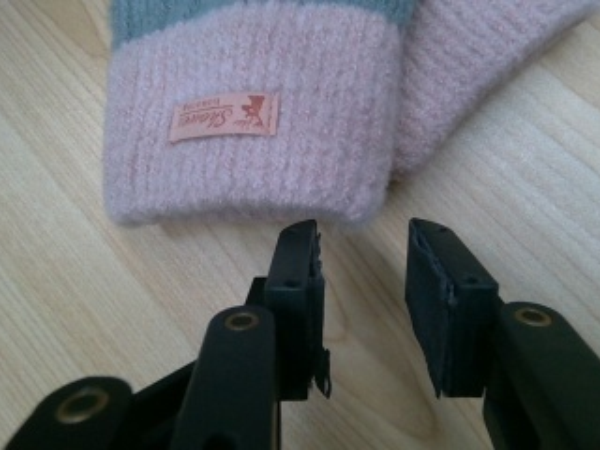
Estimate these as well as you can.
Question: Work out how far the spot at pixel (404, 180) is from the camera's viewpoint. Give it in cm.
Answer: Around 12 cm.

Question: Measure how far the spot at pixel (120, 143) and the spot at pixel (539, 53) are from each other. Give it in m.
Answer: approx 0.12 m

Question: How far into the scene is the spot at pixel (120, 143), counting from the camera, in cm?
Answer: I'd estimate 11 cm.

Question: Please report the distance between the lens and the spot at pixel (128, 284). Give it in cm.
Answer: About 13 cm from the camera.

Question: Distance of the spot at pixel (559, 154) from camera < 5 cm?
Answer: no

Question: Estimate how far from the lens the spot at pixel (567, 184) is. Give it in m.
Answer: Approximately 0.11 m.

